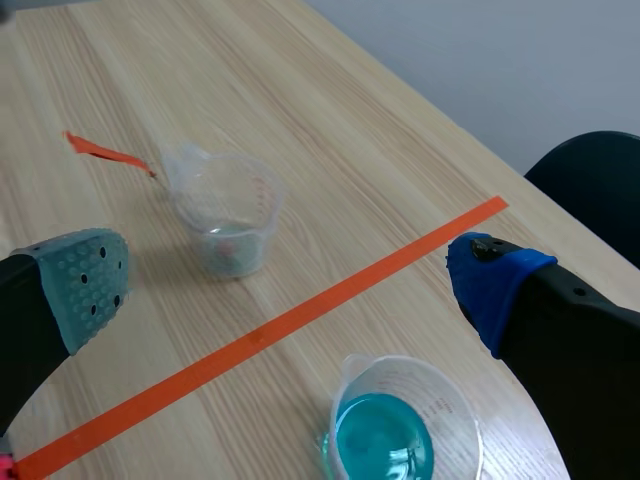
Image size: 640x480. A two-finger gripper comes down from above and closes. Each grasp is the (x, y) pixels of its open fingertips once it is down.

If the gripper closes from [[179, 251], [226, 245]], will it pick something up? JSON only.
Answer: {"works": false, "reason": "slips"}

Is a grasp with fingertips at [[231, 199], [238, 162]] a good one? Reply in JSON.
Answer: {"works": true}

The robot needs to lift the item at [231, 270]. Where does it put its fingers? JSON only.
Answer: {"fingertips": [[194, 266], [210, 230]]}

